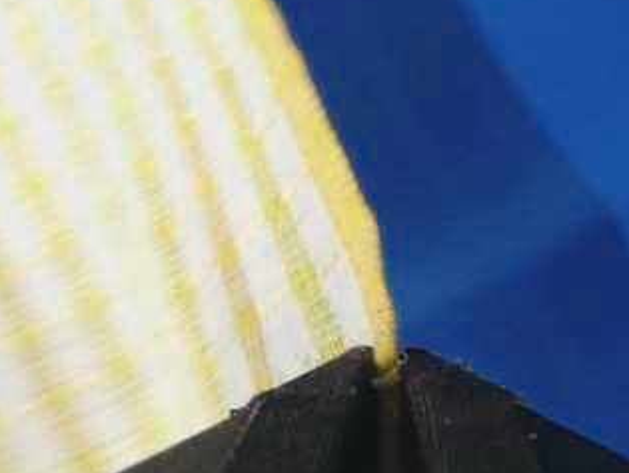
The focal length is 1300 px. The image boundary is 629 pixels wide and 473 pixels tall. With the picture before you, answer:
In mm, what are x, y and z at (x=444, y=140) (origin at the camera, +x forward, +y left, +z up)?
(246, -25, 18)

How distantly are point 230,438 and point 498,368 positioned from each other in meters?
0.120

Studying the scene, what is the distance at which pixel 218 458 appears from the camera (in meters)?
0.107

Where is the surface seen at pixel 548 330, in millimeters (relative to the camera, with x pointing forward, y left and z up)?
(229, -42, -17)

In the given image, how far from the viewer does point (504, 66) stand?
0.827ft

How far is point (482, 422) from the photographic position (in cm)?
11.7

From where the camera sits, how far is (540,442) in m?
0.109

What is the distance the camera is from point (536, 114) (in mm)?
247

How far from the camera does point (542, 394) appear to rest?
225 millimetres

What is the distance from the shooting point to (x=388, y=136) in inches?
9.74

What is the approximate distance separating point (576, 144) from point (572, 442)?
142mm

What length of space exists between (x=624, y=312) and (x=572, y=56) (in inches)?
2.11

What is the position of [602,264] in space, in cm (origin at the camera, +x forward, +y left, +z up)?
(23.4, -5.2, -0.5)

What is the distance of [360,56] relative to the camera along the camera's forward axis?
0.255 meters

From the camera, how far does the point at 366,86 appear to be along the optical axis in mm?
252
